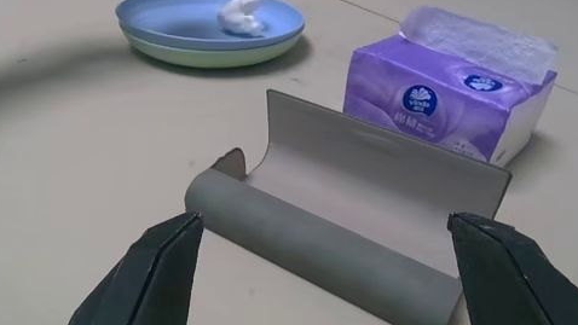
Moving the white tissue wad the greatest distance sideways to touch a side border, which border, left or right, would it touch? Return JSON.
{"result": "left"}
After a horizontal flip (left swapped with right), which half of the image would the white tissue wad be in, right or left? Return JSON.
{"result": "left"}
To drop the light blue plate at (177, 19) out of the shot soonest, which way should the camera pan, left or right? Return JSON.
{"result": "right"}
